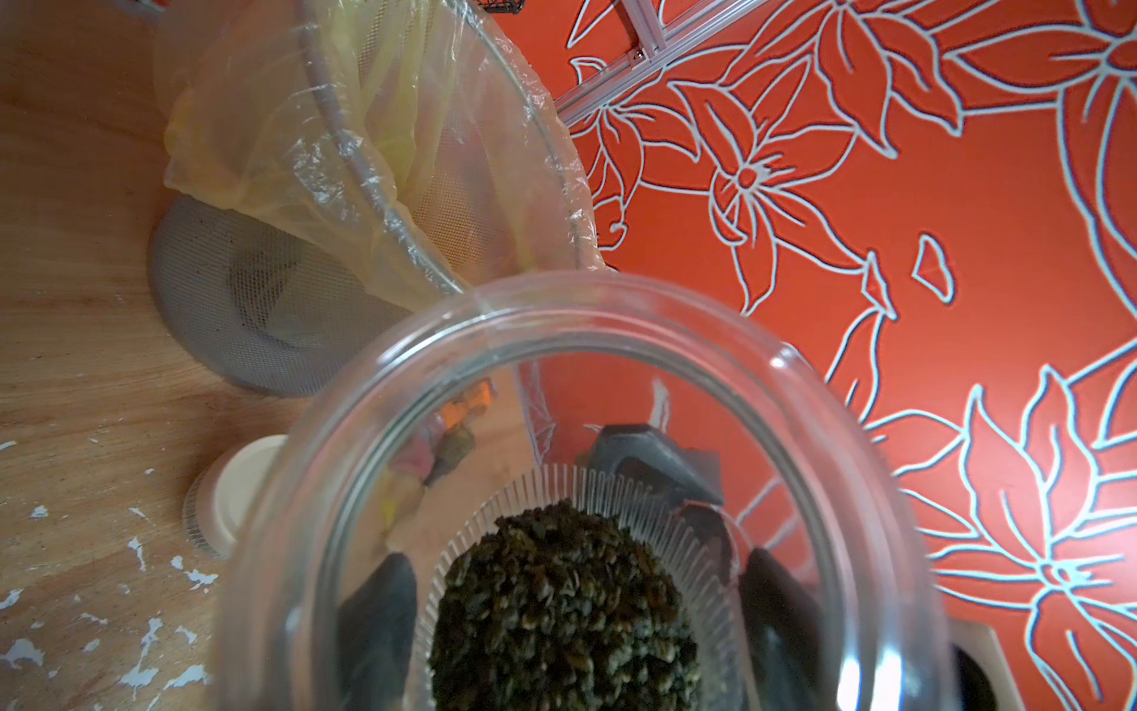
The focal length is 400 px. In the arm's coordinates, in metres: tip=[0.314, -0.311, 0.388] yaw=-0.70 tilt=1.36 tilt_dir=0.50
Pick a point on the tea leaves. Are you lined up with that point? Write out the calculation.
Tea leaves: at (559, 615)
Spot straight below the gripper: (58, 646)
Error right in the picture: about -0.019 m, ignoring height (the point only appears right of the landing spot because of the viewpoint)
Error up in the picture: about -0.010 m, ignoring height (the point only appears above the landing spot because of the viewpoint)
Picture right, in the arm's axes = (cos(yaw), sin(yaw)) = (cos(-0.70), sin(-0.70)) = (0.765, -0.644)
Picture up, in the arm's axes = (-sin(yaw), cos(yaw)) = (0.644, 0.765)
Move = error right * picture right + error up * picture up = -0.019 * (0.765, -0.644) + (-0.010) * (0.644, 0.765) = (-0.021, 0.005) m
Target = tip + move = (0.314, -0.311) + (-0.021, 0.005) = (0.293, -0.306) m
Distance to move = sqrt((-0.021)^2 + 0.005^2) = 0.022 m
Lined up (within 0.02 m)? 0.022 >= 0.02, so no
